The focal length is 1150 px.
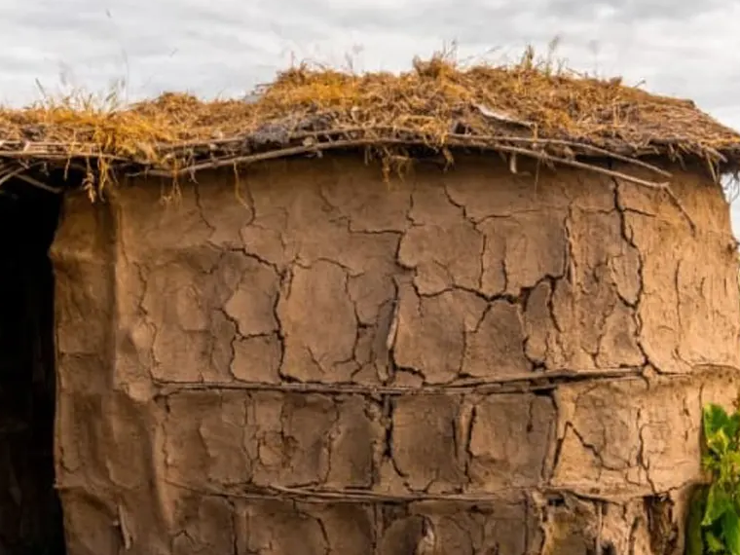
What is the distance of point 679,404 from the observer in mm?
5222

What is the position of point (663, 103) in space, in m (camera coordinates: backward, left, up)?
(-5.70, -1.43, 0.84)

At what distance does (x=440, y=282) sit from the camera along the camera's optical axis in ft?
16.6

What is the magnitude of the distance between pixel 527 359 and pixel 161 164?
1859 mm

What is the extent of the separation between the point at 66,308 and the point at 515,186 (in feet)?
7.52

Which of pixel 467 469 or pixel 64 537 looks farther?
pixel 64 537

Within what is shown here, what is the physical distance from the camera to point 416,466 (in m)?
5.01

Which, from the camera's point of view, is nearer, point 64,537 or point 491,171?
point 491,171

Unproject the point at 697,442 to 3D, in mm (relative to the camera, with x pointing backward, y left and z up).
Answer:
(-5310, -1495, -755)

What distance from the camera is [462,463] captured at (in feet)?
16.3

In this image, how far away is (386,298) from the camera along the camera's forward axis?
5.11 m

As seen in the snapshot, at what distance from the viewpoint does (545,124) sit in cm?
498

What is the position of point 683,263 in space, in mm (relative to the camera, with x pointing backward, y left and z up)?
(-5367, -1438, 64)

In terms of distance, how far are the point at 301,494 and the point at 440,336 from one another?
0.95 meters

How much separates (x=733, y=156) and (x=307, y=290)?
2073mm

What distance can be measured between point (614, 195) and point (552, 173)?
29 cm

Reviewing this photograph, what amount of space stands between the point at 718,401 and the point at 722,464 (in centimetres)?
45

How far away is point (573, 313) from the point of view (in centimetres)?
498

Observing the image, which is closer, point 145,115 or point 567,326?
point 567,326

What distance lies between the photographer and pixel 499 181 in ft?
16.6

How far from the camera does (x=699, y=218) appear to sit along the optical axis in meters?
5.51
